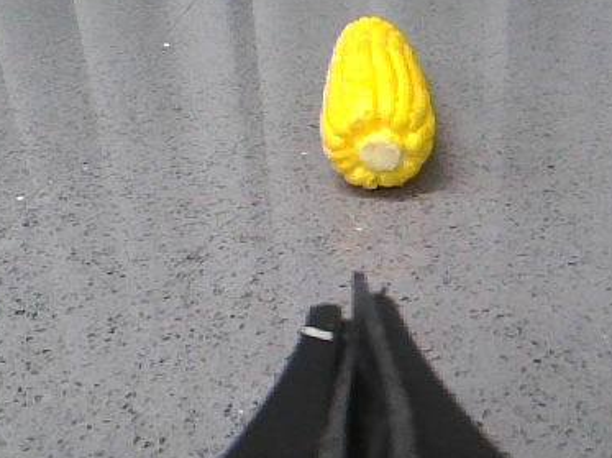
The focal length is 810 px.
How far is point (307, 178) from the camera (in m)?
0.376
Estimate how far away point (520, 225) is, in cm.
32.9
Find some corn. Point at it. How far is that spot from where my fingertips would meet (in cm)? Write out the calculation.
Where the fingertips would meet: pixel (361, 363), depth: about 11.7 cm
Corn: pixel (378, 104), depth: about 34.7 cm
Ahead = object depth - fingertip depth = 34.7 - 11.7 = 23.0 cm
Right of the fingertips: about 1.3 cm
Down from the fingertips: about -4.8 cm
Distance = sqrt(ahead^2 + right^2 + down^2) = sqrt(23.0^2 + 1.3^2 + (-4.8)^2) = 23.5 cm
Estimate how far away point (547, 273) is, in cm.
29.7
